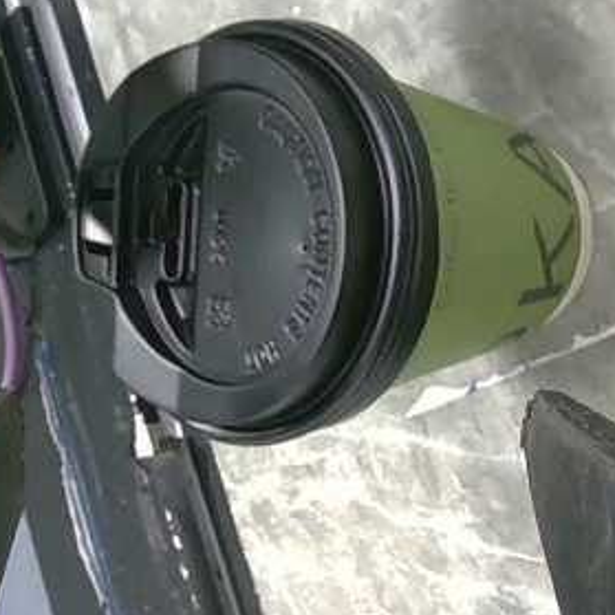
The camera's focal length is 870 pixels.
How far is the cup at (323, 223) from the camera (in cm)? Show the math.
Actual size ≈ 7.5 cm
Endpoints: (232, 30), (398, 380)
Size in the image = √((398 − 232)² + (380 − 30)²) = 387 px
Distance from the camera = focal length × actual size / size in the image = 870 × 7.5 / 387 = 16.9 cm
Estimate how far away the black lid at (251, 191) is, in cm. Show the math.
Actual size ≈ 7.8 cm
Endpoints: (251, 40), (251, 439)
Size in the image = 439 − 40 = 399 px
Distance from the camera = focal length × actual size / size in the image = 870 × 7.8 / 399 = 17.0 cm
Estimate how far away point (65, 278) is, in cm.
42.5
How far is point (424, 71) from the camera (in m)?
0.280
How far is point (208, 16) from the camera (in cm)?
34.8
